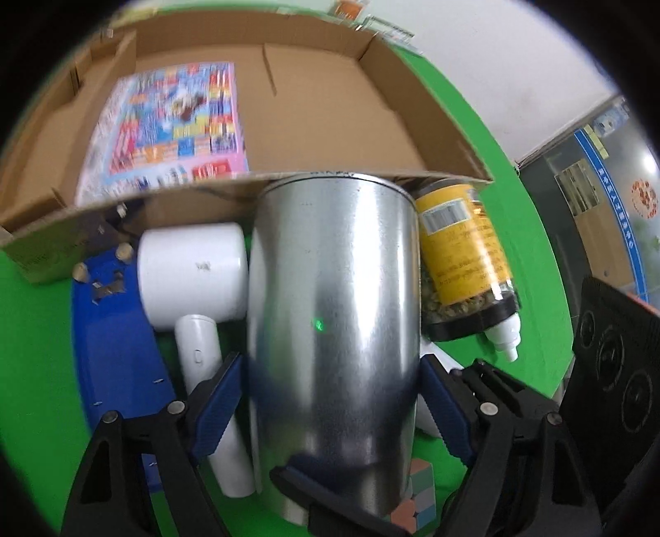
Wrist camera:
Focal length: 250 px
<question>Determine the distance from the tall silver metal cup seen at (334, 310) to the cardboard box seen at (392, 108). Round it.</question>
<answer>13 in</answer>
<question>Determine the distance from the yellow-labelled jar seen at (462, 264) to the colourful book seen at (173, 124). Round it.</question>
<answer>9 in</answer>
<question>Determine the distance from the white hair dryer seen at (194, 273) to the small white bottle seen at (505, 335). Round it.</question>
<answer>10 in</answer>
<question>Determine the distance from the spot at pixel (359, 314) to the spot at pixel (442, 193). Round it.</question>
<answer>5 in</answer>
<question>Determine the distance from the spot at pixel (357, 355) to the spot at pixel (524, 132). Round it.</question>
<answer>90 in</answer>
<question>Determine the distance from the spot at pixel (366, 259) to the spot at pixel (398, 140). Round it.</question>
<answer>10 in</answer>
<question>Depth of the colourful book seen at (173, 124) minus depth of the white hair dryer seen at (194, 273)? Round it.</question>
<answer>1 in</answer>
<question>What depth does the camera see the small white bottle seen at (505, 335) at? Round it.</question>
<answer>8 in</answer>
